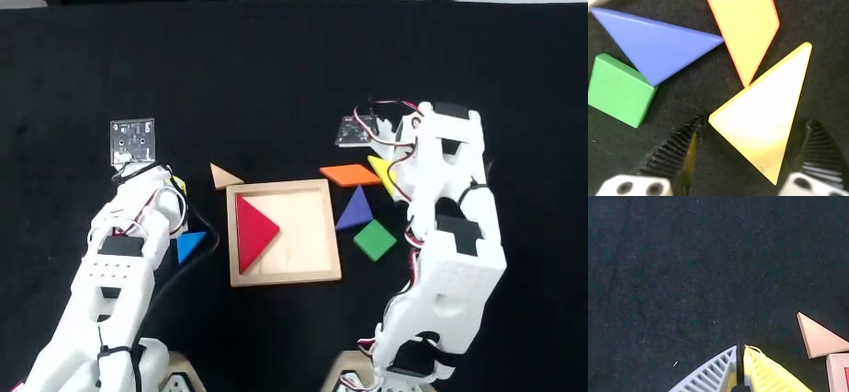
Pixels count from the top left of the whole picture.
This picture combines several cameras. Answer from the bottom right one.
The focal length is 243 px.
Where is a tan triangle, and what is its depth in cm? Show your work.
Position in the image: (819, 338)
Endpoints: (810, 358), (827, 329)
Span in the image = √((827 - 810)² + (358 - 329)²) = 34 px
Actual span ≈ 2.4 cm
Distance = focal length × actual span / span in the image = 243 × 2.4 / 34 = 17.2 cm
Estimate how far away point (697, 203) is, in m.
0.219
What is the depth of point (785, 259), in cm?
20.4
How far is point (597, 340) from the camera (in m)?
0.171
